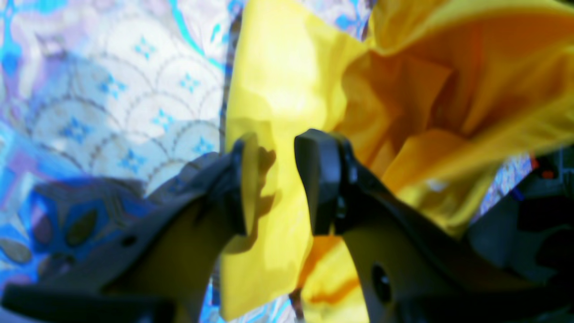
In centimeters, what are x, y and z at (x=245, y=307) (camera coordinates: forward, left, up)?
(16.2, 3.1, -9.5)

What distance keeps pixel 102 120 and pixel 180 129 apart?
0.123 feet

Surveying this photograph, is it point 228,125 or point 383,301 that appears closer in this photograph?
point 383,301

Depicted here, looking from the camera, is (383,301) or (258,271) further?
(258,271)

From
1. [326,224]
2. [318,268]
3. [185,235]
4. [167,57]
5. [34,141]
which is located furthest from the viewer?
[318,268]

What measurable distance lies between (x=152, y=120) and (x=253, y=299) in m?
0.131

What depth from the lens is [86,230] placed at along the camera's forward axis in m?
0.122

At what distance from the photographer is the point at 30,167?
0.369 feet

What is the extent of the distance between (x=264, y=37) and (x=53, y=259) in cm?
16.9

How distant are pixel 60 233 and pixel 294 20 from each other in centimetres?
18.6

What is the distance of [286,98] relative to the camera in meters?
0.167

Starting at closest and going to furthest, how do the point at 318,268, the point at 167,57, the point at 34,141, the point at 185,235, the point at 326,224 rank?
the point at 185,235 → the point at 326,224 → the point at 34,141 → the point at 167,57 → the point at 318,268

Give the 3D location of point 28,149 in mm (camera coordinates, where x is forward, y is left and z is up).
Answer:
(112, 124, 7)

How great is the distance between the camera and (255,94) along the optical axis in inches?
6.24

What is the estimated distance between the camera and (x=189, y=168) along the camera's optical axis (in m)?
0.150

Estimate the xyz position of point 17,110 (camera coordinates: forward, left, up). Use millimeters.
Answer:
(111, 128, 25)

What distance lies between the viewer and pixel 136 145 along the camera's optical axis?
0.134 metres

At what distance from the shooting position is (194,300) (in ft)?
0.254

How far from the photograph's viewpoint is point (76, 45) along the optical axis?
0.401ft

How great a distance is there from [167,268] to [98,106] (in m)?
0.109

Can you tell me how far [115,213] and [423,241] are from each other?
0.473ft

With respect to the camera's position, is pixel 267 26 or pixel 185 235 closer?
pixel 185 235

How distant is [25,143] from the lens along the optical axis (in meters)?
0.112
